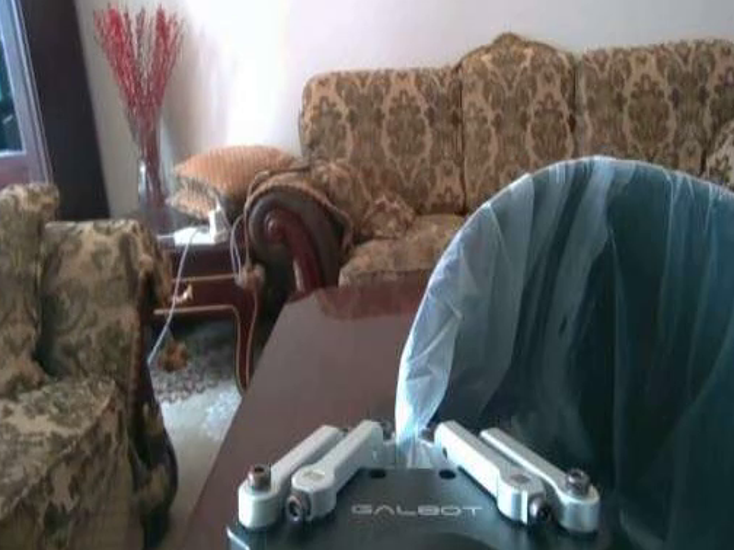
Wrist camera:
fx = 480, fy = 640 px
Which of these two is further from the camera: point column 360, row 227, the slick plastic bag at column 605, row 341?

point column 360, row 227

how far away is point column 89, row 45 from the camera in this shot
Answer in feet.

8.0 feet

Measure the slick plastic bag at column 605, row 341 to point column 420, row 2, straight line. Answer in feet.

7.7 feet

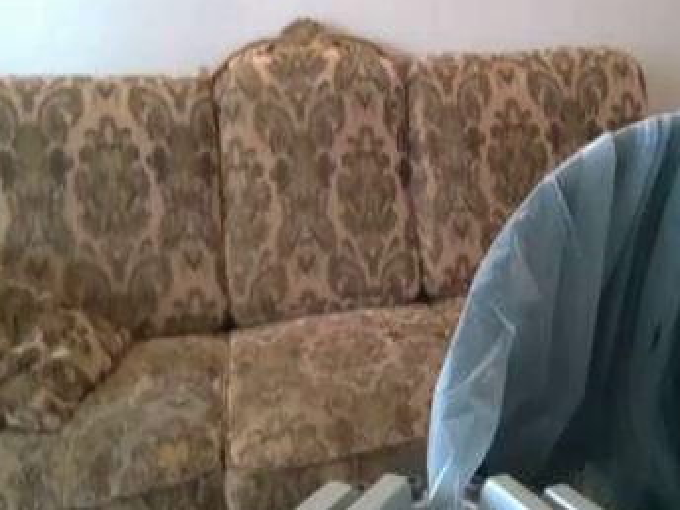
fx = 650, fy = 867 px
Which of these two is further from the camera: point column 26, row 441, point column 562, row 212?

point column 26, row 441

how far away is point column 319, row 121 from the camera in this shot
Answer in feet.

5.8 feet

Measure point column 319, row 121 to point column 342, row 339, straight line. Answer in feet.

1.6 feet

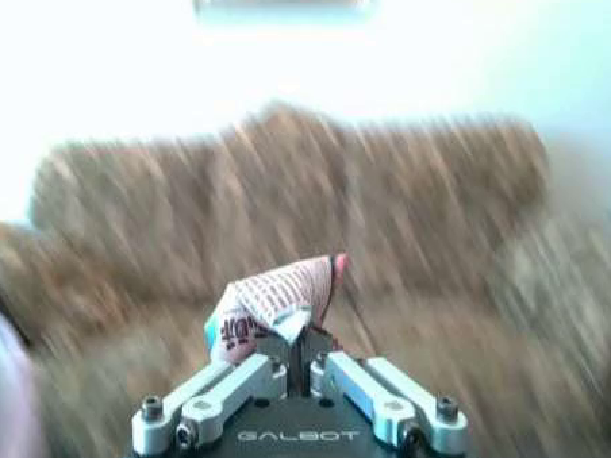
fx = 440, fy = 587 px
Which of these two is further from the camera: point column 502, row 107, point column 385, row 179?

point column 502, row 107

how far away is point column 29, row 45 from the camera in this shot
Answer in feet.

3.3 feet

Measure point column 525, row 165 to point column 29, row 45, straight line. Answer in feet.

3.8 feet

